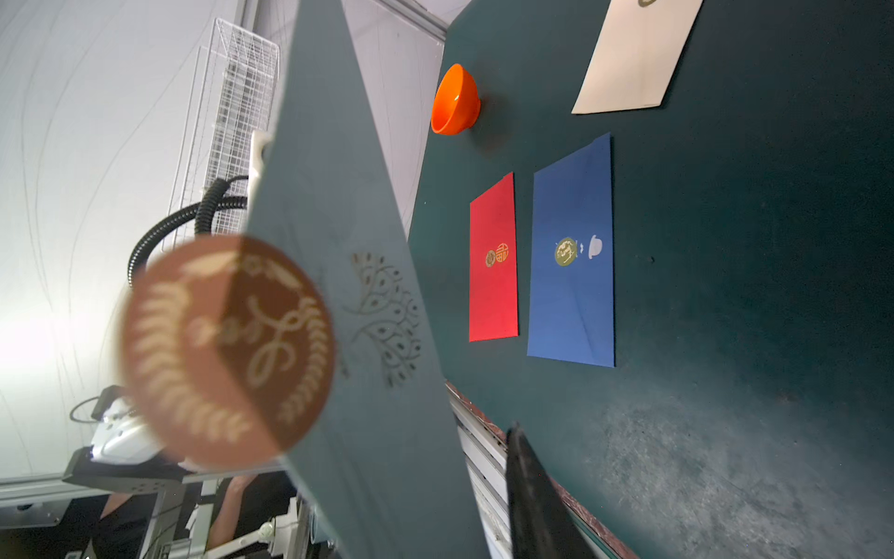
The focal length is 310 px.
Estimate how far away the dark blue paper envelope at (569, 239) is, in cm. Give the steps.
True span: about 21.6 cm
Edges: (568, 155), (571, 361)
Span in pixels = sqrt((571 - 568)^2 + (361 - 155)^2) = 206 px
Distance from the camera = focal length * true span / span in pixels = 310 * 21.6 / 206 = 32.5 cm
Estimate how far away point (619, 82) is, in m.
0.324
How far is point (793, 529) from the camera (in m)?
0.179
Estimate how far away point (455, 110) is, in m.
0.520
